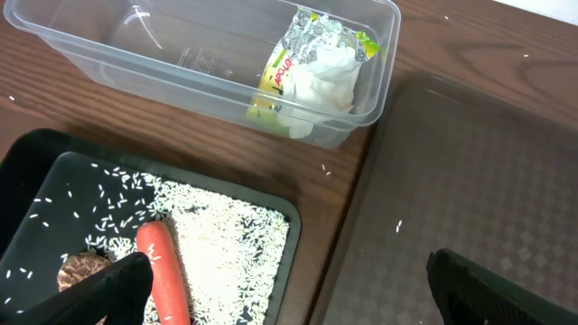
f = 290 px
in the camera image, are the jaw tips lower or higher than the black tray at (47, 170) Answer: lower
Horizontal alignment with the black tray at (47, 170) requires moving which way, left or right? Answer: left
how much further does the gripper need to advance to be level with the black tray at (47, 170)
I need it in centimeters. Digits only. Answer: 18.6
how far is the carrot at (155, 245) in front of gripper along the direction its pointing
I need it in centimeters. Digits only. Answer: 12.7
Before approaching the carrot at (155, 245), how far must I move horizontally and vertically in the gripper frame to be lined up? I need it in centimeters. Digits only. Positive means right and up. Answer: -11.8, -10.5
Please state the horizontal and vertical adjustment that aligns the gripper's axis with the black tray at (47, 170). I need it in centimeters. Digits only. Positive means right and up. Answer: -24.4, -6.2
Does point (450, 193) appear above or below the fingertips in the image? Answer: above
